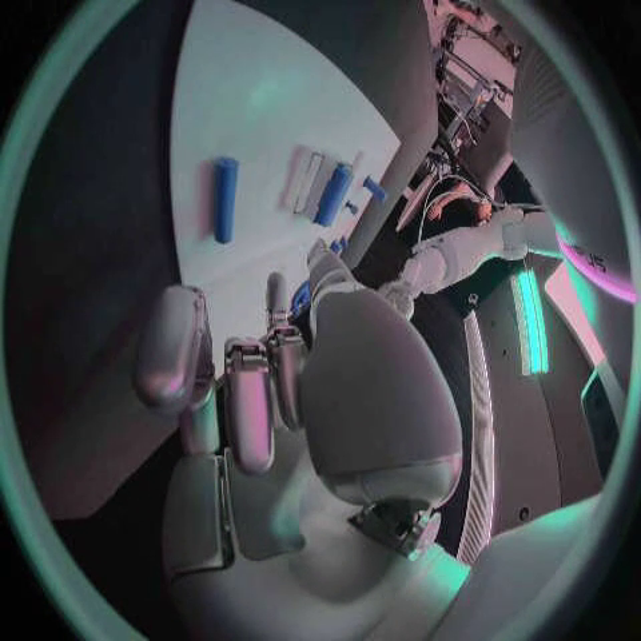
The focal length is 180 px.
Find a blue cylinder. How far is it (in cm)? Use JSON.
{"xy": [226, 170], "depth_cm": 8.2}
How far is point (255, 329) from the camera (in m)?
0.308
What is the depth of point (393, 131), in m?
0.218
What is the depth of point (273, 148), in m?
0.110
